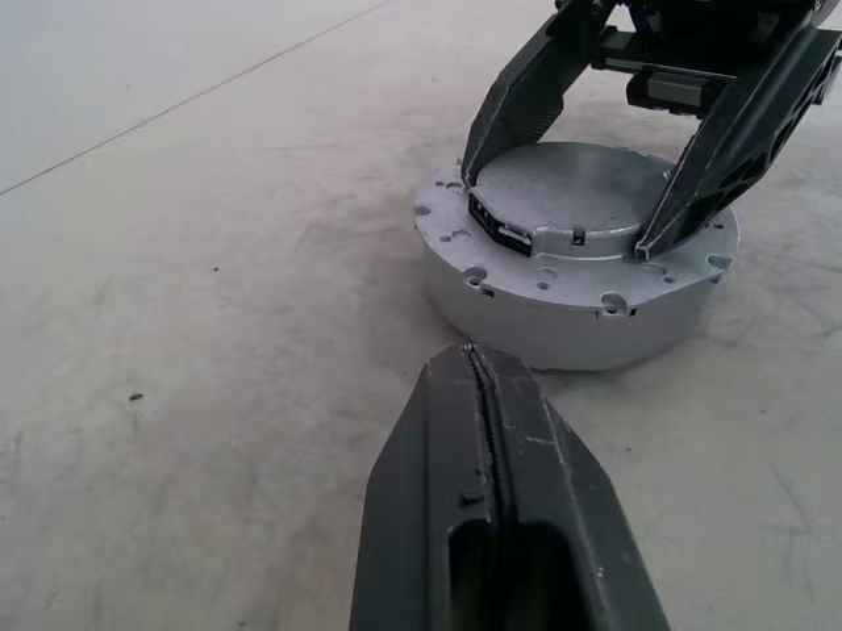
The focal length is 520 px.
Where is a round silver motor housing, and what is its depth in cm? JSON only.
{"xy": [554, 292], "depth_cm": 12.6}
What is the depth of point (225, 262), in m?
0.18
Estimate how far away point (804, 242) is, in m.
0.18
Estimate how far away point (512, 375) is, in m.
0.08
